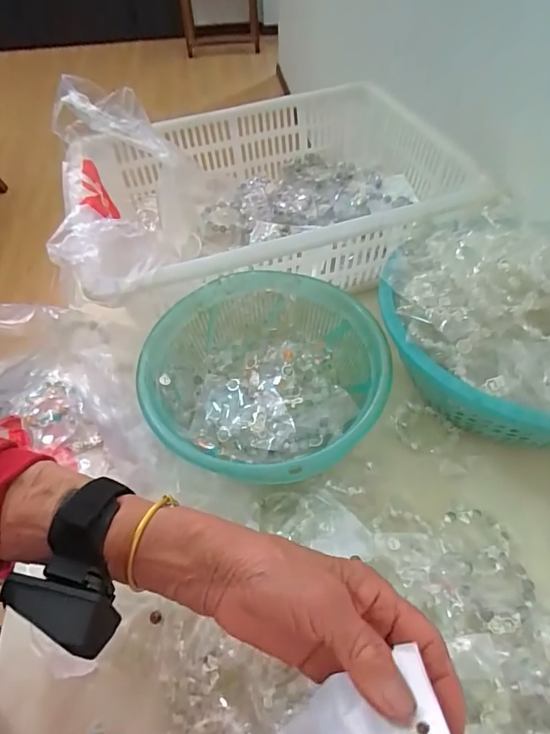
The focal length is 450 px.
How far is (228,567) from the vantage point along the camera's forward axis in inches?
9.64

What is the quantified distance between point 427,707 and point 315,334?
0.381 metres

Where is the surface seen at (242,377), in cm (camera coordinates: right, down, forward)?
(-3.3, 1.1, 46.2)

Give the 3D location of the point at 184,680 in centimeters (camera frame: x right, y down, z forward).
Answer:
(-6.9, 23.9, 34.7)

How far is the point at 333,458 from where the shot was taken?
1.202 ft

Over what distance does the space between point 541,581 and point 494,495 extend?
8.0 cm

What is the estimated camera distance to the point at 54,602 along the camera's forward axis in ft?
0.859

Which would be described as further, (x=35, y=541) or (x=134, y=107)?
(x=134, y=107)

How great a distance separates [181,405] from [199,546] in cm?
21.5

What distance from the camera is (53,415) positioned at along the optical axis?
0.513 meters

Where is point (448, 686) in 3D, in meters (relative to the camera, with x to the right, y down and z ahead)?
(0.086, 0.158, 0.225)

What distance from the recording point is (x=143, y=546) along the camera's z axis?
0.863 ft

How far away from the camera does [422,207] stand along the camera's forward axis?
50.4cm

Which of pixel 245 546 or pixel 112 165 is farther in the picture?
pixel 112 165

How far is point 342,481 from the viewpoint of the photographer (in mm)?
433

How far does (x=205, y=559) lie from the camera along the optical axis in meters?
0.252

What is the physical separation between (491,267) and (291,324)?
8.33 inches

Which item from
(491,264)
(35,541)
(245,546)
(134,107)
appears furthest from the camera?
(134,107)

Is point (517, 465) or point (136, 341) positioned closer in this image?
point (517, 465)

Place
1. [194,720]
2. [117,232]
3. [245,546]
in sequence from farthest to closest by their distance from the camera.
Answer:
1. [117,232]
2. [194,720]
3. [245,546]

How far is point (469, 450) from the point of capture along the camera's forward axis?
46.2 cm

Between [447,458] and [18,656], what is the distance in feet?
1.391

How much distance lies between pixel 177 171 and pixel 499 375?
48.7 centimetres
